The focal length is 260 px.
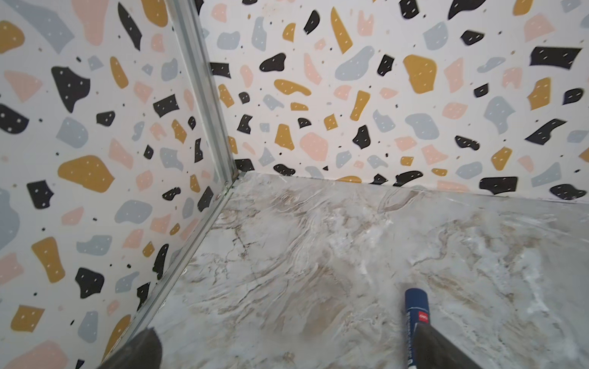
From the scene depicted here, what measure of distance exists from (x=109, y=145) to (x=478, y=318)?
49.8 centimetres

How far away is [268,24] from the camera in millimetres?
416

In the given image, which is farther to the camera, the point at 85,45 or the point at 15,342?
the point at 85,45

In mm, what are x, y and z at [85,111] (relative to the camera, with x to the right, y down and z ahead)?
(-249, -80, 303)

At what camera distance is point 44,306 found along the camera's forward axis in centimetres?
26.7

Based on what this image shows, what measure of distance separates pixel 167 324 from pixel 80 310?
104mm

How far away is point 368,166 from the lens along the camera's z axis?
1.684 ft

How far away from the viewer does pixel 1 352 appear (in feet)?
0.76

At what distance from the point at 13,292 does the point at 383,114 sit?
1.726 feet

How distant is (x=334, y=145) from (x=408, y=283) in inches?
10.48

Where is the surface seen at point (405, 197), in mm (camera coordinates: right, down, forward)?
(200, 23, 467)

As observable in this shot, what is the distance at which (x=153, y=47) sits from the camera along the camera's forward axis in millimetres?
389

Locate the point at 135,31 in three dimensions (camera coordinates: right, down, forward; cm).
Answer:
(-22.1, -19.7, 36.0)

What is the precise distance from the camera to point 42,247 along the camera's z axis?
26.4 cm

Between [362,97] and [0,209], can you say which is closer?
[0,209]

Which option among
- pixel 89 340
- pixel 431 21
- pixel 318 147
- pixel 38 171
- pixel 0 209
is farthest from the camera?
pixel 318 147

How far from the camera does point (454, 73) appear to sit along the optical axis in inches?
15.59

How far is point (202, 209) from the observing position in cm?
53.4

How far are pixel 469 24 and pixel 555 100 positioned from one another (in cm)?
16.6

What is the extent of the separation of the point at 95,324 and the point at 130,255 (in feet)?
0.29

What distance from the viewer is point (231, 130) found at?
1.784ft

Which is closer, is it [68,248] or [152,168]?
[68,248]

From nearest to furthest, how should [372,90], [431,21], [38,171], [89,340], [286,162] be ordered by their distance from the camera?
[38,171] < [89,340] < [431,21] < [372,90] < [286,162]
